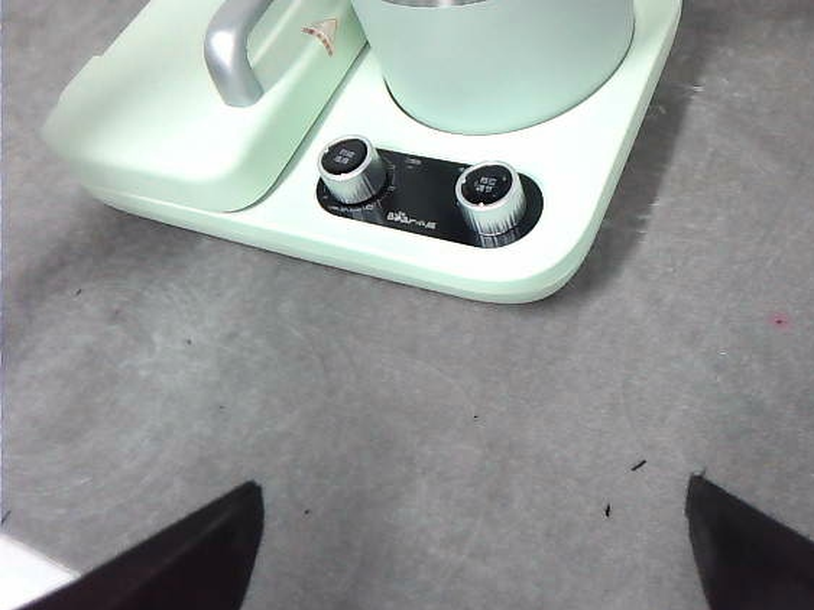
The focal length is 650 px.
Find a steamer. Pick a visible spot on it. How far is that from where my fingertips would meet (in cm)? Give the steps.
Where the fingertips would meet: at (479, 501), depth ≈ 12.3 cm
Steamer: at (492, 59), depth ≈ 32.6 cm
Ahead = object depth − fingertip depth = 32.6 − 12.3 = 20.3 cm
Right of the fingertips ≈ 0.8 cm
Down from the fingertips ≈ -17.2 cm
Distance = √(ahead² + right² + down²) = √(20.3² + 0.8² + (-17.2)²) = 26.6 cm
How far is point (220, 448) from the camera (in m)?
0.374
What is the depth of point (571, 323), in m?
0.365
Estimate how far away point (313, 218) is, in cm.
36.8
